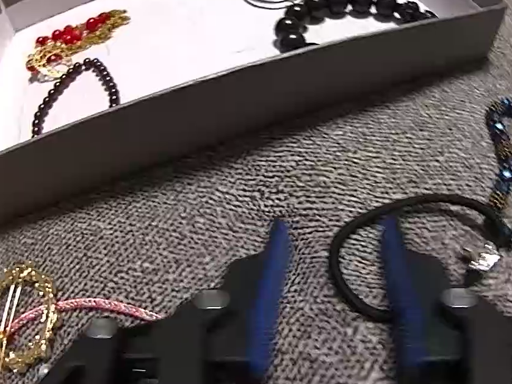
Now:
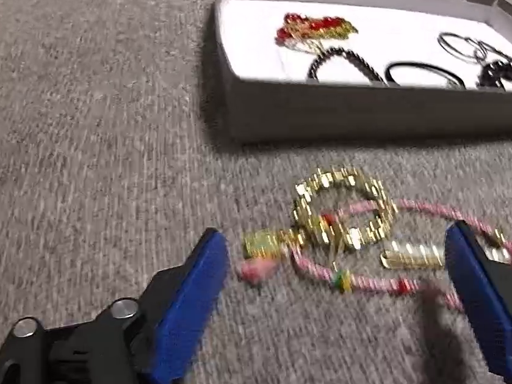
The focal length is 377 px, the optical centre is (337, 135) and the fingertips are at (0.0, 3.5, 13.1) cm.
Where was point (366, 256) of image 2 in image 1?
[28, 380]
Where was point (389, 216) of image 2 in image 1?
[48, 329]
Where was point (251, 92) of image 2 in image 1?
out of view
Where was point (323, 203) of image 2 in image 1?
[6, 310]
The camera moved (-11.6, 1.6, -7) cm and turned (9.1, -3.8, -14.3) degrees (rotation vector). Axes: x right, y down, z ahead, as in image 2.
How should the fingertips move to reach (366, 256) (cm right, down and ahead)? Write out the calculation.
Match in image 1: (28, 380)
Lens distortion: too large to triangulate
Estimated depth ≈ 13.1 cm
Right of the camera ≈ 1.0 cm
Down from the camera ≈ 4.4 cm
From the fingertips = (right, down, depth) - fingertips = (1.0, 4.4, 13.1) - (0.0, 3.5, 13.1) = (1.0, 0.9, 0.0) cm
Is that point where the fingertips would close? yes
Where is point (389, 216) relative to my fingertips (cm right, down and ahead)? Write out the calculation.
Match in image 1: (48, 329)
Lens distortion: too large to triangulate
Estimated depth ≈ 14.7 cm
Right of the camera = (x - centre x) × depth / focal length = (389 - 337) × 14.7 / 377 = 2.0 cm
Down from the camera = (y - centre y) × depth / focal length = (216 - 135) × 14.7 / 377 = 3.2 cm
From the fingertips = (right, down, depth) - fingertips = (2.0, 3.2, 14.7) - (0.0, 3.5, 13.1) = (2.0, -0.3, 1.6) cm
Is that point where the fingertips would close? no
